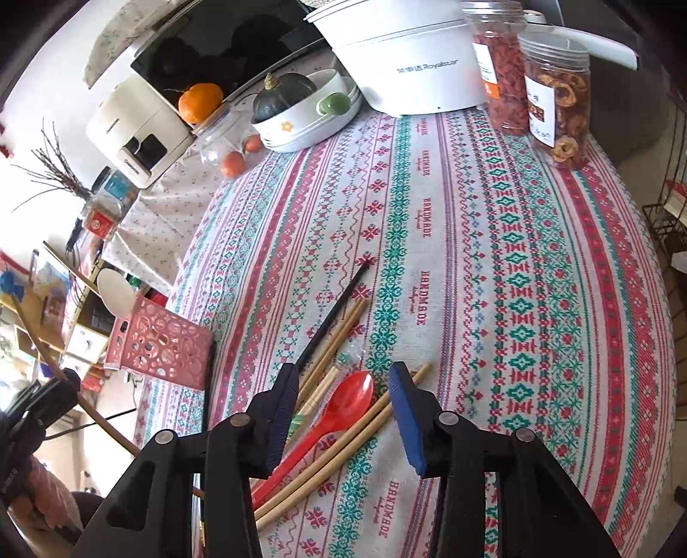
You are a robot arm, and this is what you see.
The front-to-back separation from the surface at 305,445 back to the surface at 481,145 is 4.0 cm.
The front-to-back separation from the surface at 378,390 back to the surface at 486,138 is 3.8 cm.
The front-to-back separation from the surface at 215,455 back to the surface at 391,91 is 16.5 cm.
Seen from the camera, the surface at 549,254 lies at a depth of 13.8 cm.
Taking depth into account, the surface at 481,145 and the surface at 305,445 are 29.8 cm apart.
